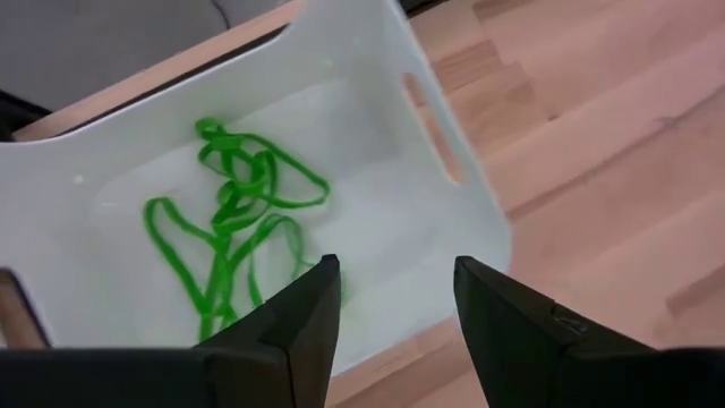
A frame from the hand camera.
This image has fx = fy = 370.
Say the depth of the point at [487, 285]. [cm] 8.3 cm
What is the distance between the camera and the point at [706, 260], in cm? 22.9 cm
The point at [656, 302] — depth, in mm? 226 mm
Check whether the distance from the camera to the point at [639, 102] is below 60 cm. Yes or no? yes
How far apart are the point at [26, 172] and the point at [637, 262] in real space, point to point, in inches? 13.0 in
